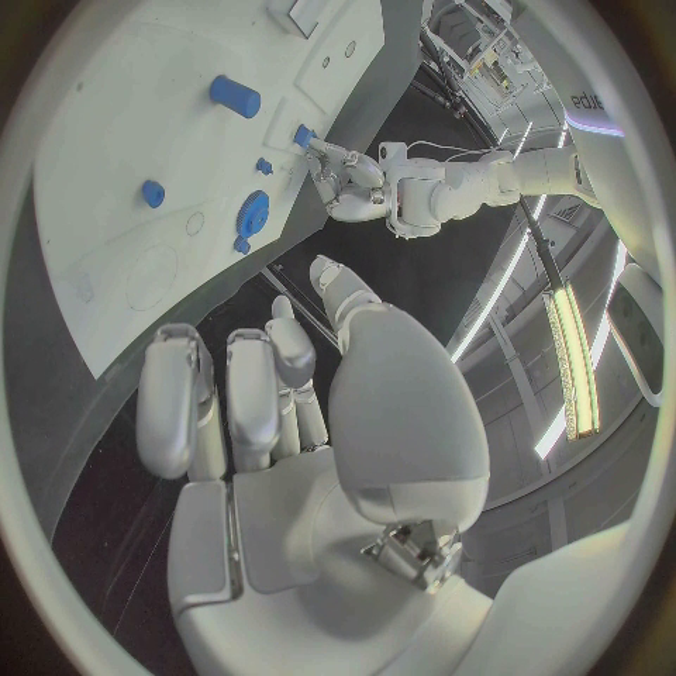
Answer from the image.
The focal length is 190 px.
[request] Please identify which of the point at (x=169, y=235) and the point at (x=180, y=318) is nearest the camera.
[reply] The closer one is the point at (x=169, y=235).
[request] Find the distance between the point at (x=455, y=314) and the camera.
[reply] It's 45.8in away.
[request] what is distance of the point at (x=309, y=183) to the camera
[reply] The point at (x=309, y=183) sits about 14.4in away.
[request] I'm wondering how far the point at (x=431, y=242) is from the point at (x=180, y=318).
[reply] 49.8in or so.
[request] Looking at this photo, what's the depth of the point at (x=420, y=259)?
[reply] It's 42.7in away.
